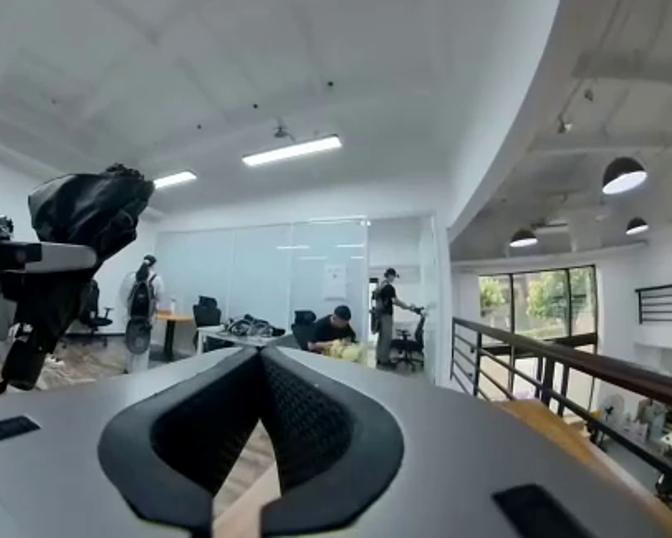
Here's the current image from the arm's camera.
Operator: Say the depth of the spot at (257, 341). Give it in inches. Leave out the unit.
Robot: 105.6
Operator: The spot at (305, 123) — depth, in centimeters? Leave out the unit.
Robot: 313.9
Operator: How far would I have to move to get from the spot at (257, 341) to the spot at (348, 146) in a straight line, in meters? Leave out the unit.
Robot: 3.178
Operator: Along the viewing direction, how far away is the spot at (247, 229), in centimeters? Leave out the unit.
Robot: 396.2
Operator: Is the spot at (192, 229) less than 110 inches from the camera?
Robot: no
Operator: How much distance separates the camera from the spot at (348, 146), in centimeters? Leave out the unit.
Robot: 377.0
